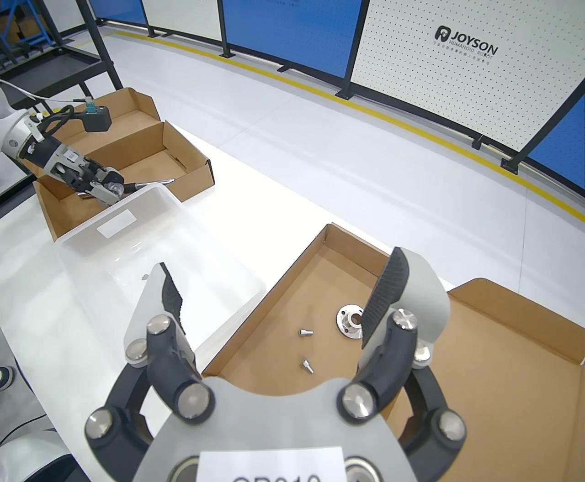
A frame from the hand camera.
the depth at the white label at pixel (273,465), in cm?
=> I'd say 4.4 cm.
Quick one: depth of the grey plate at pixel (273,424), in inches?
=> Close to 2.0 in.
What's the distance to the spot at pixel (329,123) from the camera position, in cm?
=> Depth: 139.7 cm.
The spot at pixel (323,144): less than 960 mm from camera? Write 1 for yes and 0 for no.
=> 0
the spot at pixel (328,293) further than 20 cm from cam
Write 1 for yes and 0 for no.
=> 1
